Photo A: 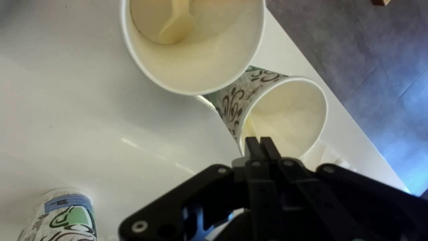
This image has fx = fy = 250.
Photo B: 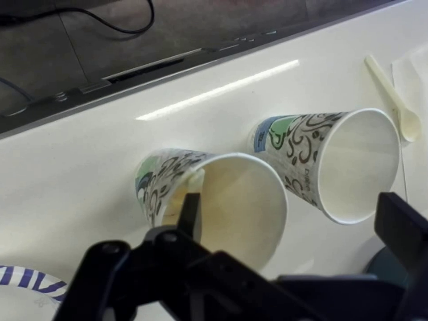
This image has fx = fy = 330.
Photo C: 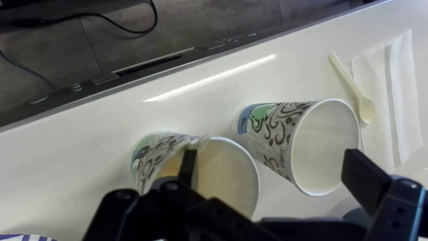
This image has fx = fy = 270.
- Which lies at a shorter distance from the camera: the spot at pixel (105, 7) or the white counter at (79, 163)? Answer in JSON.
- {"value": "white counter at (79, 163)"}
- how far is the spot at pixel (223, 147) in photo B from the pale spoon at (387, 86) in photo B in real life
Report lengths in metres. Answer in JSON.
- {"value_m": 0.226}
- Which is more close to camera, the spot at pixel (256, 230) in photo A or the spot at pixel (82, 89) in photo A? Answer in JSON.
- {"value": "spot at pixel (256, 230) in photo A"}
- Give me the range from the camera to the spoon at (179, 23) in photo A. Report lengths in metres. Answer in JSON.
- {"value_m": 0.210}
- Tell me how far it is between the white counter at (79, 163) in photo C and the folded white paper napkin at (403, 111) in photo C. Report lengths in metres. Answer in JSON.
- {"value_m": 0.523}
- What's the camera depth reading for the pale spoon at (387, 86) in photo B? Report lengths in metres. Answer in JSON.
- {"value_m": 0.383}
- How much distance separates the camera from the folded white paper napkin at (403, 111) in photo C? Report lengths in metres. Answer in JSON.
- {"value_m": 0.482}
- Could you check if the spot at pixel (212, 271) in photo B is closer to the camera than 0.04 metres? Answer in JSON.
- {"value": false}
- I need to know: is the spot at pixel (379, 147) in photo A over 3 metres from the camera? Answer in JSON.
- {"value": false}
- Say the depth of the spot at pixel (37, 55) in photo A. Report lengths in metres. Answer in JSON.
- {"value_m": 0.214}
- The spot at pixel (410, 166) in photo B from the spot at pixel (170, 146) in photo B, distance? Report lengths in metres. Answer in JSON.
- {"value_m": 0.349}
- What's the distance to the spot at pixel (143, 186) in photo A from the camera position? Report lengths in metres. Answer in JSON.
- {"value_m": 0.320}
